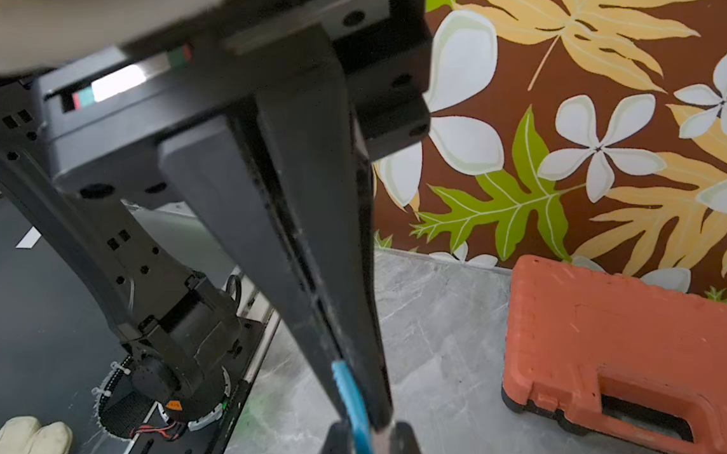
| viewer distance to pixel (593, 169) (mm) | 541 |
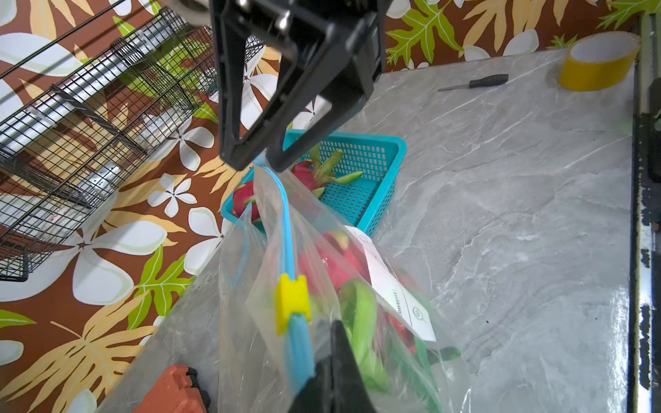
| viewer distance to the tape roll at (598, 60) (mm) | 401 |
